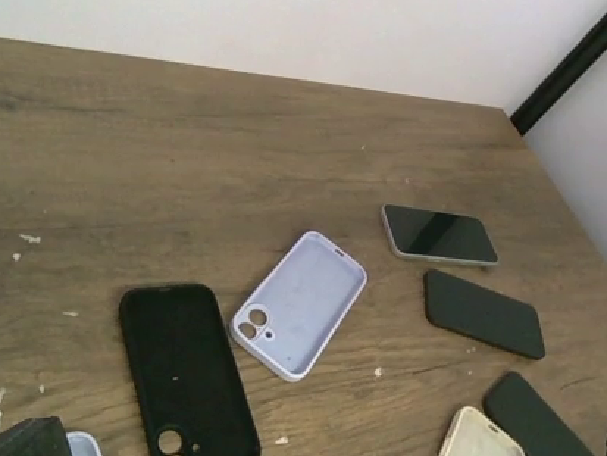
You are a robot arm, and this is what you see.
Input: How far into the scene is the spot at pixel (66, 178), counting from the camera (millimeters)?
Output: 498 mm
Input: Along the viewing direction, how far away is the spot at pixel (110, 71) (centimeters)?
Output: 59.9 cm
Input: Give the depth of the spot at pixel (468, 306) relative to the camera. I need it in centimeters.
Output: 60.6 cm
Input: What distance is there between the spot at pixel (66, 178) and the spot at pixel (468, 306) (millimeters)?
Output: 411 mm
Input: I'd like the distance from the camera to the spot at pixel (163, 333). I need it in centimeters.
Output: 44.3 cm
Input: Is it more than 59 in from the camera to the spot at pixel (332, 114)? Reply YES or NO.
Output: NO
